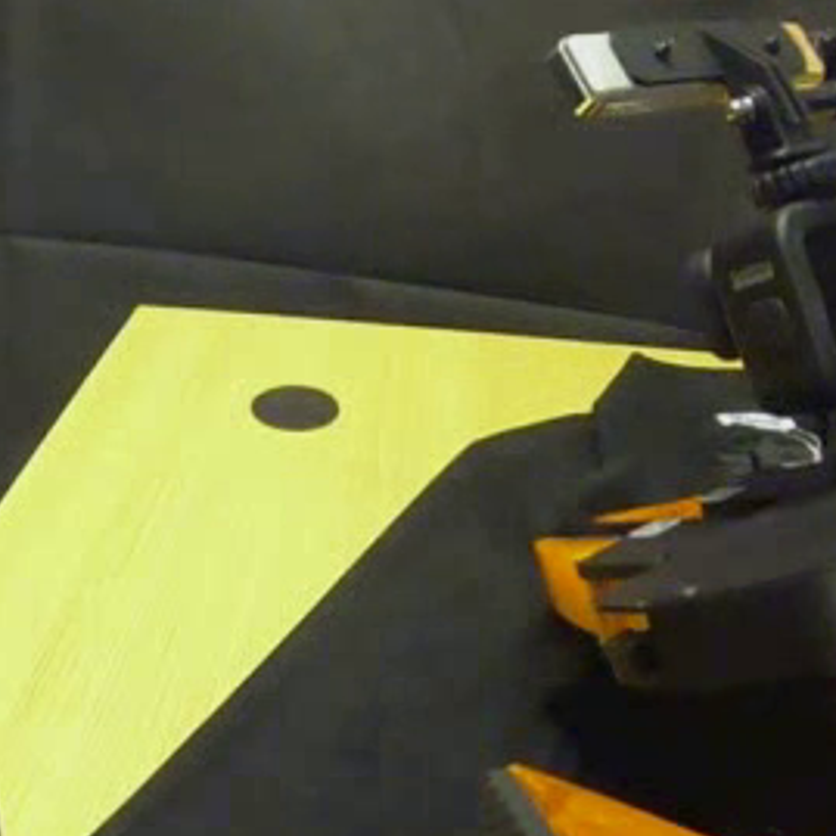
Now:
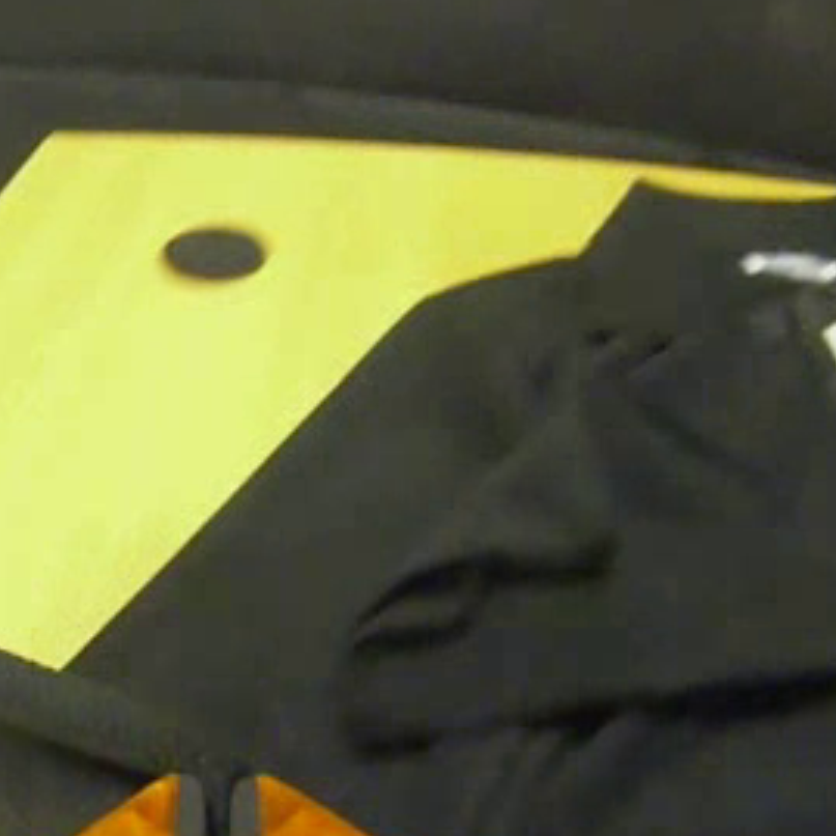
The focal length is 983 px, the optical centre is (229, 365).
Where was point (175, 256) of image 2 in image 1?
[263, 406]
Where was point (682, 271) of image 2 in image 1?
[670, 424]
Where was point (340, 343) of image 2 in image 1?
[403, 478]
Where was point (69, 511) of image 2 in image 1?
[209, 585]
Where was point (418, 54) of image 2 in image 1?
[445, 247]
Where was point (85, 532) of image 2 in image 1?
[224, 600]
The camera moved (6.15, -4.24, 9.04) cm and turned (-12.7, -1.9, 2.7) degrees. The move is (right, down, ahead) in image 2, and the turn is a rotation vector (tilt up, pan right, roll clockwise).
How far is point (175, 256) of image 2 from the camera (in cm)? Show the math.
Same point in image 1: (263, 406)
Lens distortion: too large to triangulate
Estimated depth ≈ 45.3 cm
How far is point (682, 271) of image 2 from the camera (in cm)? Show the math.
Same point in image 1: (670, 424)
Lens distortion: too large to triangulate
Estimated depth ≈ 41.3 cm
